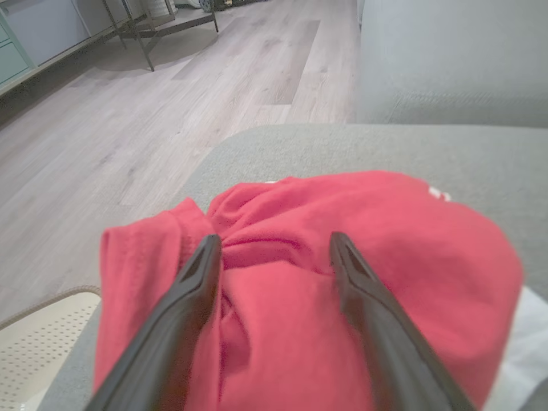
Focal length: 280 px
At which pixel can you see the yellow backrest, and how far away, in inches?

can't see any yellow backrest

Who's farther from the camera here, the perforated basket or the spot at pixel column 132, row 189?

the spot at pixel column 132, row 189

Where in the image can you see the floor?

column 79, row 143

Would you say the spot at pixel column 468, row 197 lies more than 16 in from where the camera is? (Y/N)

N

